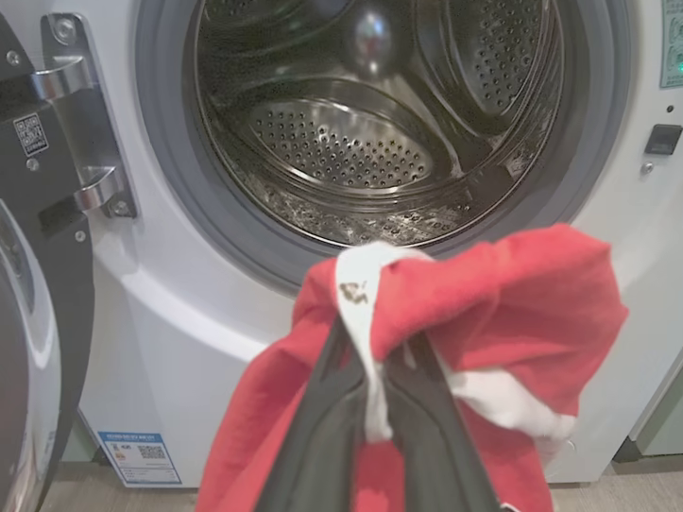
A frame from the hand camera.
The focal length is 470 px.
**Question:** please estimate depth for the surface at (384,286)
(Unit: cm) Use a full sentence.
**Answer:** The surface at (384,286) is at a depth of 9.6 cm.

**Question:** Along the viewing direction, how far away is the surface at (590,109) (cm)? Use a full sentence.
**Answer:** Looking through the camera, the surface at (590,109) is about 31.0 cm away.

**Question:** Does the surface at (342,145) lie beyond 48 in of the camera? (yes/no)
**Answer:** no

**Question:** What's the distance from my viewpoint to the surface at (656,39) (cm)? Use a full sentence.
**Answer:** Relative to the camera, the surface at (656,39) sits at a depth of 28.0 cm.

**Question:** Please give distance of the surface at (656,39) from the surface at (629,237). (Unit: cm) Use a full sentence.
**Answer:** The 3D distance between the surface at (656,39) and the surface at (629,237) comes to 15.8 cm.

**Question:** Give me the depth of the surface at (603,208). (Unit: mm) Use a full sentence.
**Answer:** From where the picture was taken, the surface at (603,208) is about 356 mm away.

